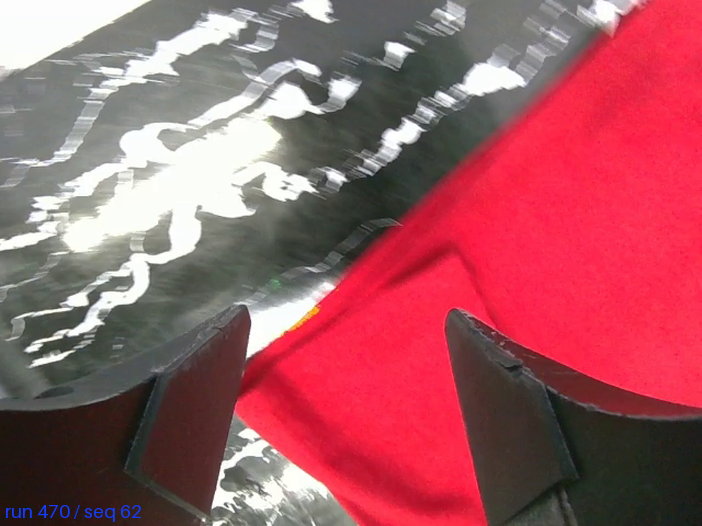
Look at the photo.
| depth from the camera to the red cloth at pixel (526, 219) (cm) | 24.3 |
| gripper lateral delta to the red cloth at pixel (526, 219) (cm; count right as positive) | 10.1 |
